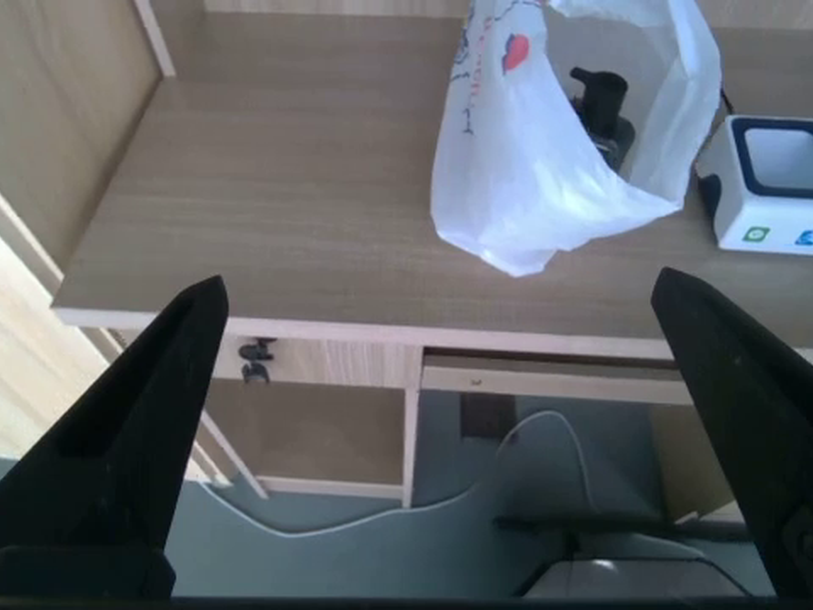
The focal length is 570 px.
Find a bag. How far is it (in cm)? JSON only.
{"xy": [530, 195], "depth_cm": 38.8}
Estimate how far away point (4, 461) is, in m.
1.175
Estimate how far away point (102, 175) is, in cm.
57.0
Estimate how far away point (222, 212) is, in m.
0.529
